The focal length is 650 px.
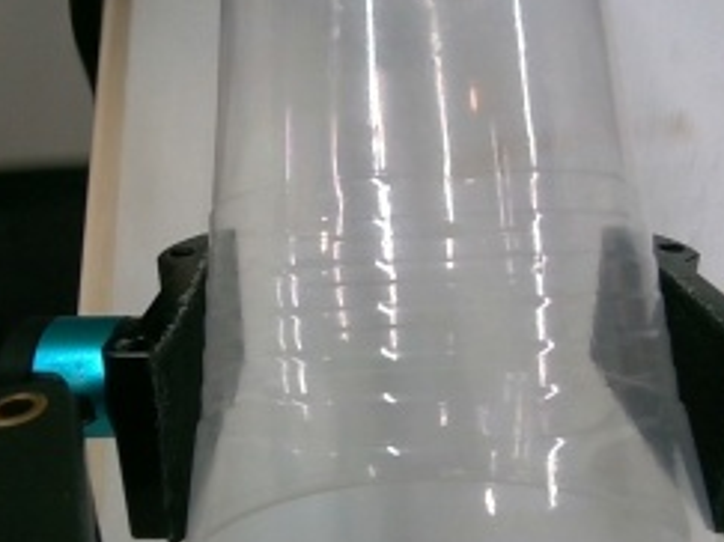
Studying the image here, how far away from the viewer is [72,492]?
44 millimetres

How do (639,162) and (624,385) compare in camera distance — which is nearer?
(624,385)

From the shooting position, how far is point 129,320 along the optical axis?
6.4cm

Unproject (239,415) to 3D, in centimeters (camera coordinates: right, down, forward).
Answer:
(-1.3, 1.5, 6.8)

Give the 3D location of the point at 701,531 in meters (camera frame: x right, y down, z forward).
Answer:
(0.033, 0.025, 0.064)

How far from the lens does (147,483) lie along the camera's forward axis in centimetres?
6.2

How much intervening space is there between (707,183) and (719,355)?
0.190 m

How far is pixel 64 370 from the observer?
60 mm

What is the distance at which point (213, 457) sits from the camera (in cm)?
6.8

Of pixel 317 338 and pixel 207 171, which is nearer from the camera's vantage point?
pixel 317 338

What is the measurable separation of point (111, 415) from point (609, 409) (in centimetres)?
4.8

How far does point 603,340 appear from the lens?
0.069 meters

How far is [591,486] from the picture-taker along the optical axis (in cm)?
6.2

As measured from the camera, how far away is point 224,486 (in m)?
0.066

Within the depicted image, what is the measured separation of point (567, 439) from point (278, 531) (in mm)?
30

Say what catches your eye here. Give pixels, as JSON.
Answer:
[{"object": "cup", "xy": [436, 189]}]

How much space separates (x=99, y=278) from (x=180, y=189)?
42 millimetres
